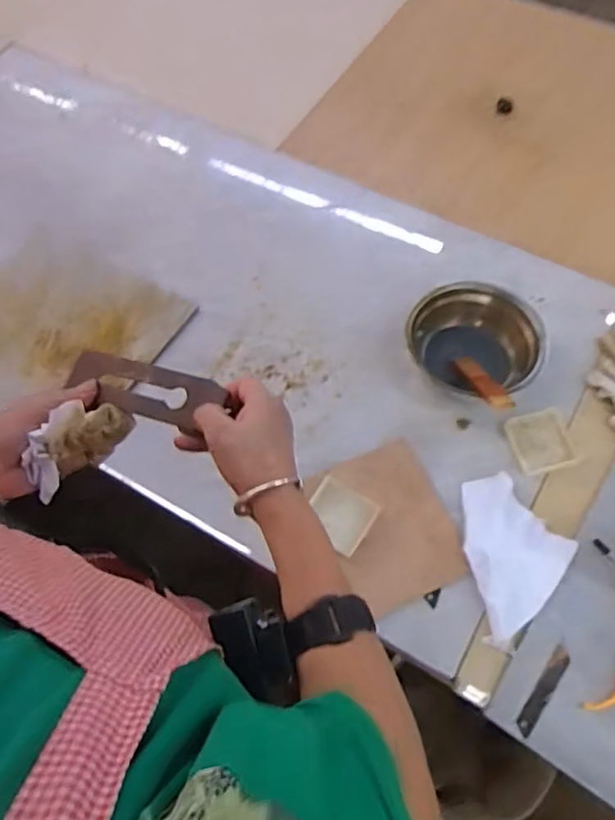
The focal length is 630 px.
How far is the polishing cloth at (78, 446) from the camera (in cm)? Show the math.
Endpoints: (32, 487), (128, 414)
Actual span ~ 9.9 cm
Apparent span = sqrt((128 - 32)**2 + (487 - 414)**2) = 121 px
Depth = focal length * actual span / apparent span = 630 * 9.9 / 121 = 51.5 cm
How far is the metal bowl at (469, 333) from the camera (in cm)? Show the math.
Endpoints: (406, 338), (546, 338)
Actual span ~ 18.1 cm
Apparent span = 546 - 406 = 140 px
Depth = focal length * actual span / apparent span = 630 * 18.1 / 140 = 81.5 cm
